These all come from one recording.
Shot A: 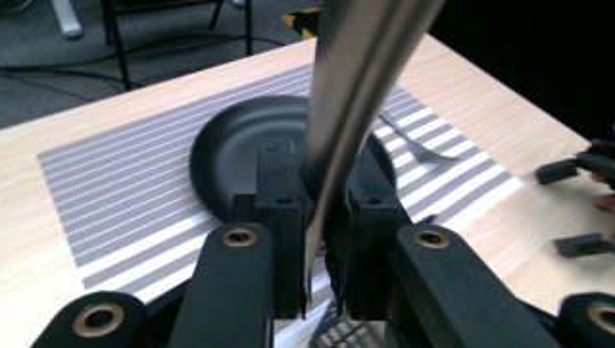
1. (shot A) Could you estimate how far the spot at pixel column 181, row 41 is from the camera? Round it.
159 centimeters.
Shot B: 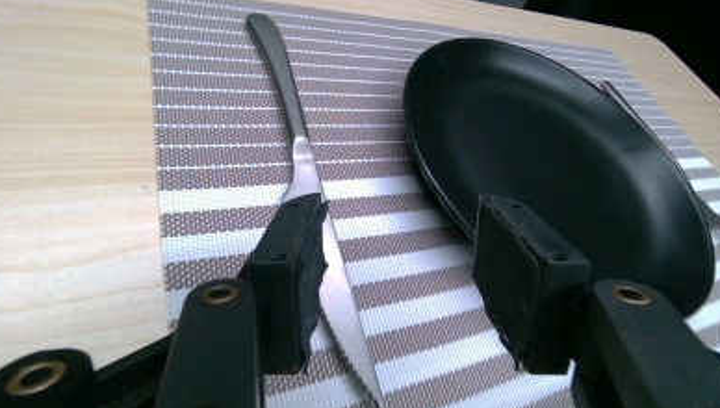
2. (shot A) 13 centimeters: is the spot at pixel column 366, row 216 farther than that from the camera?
No.
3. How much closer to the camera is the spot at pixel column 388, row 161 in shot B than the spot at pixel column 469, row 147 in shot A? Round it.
30 centimeters.
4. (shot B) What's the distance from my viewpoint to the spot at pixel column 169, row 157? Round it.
18 centimeters.
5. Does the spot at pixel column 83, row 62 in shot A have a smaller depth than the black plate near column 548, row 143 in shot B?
No.
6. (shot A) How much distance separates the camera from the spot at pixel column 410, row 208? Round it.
45 centimeters.
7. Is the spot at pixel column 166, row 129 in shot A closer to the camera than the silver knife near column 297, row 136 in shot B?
No.
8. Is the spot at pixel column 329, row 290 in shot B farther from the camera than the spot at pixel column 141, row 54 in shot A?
No.
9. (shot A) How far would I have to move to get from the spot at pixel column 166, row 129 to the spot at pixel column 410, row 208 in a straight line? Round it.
28 centimeters.
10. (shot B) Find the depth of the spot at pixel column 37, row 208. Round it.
15 centimeters.
